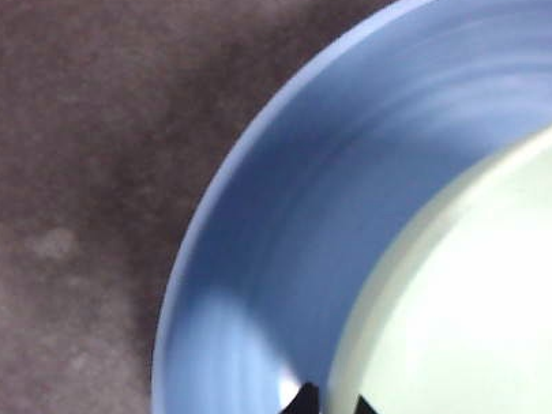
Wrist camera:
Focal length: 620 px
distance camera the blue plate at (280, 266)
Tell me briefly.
Around 15.8 centimetres.
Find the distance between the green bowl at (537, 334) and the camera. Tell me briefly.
The depth is 16.1 centimetres.
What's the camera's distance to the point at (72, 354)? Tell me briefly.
Estimated at 16.2 centimetres.
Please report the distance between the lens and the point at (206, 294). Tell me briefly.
Roughly 14.7 centimetres from the viewpoint.
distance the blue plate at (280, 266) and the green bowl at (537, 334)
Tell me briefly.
It's about 7.2 centimetres.
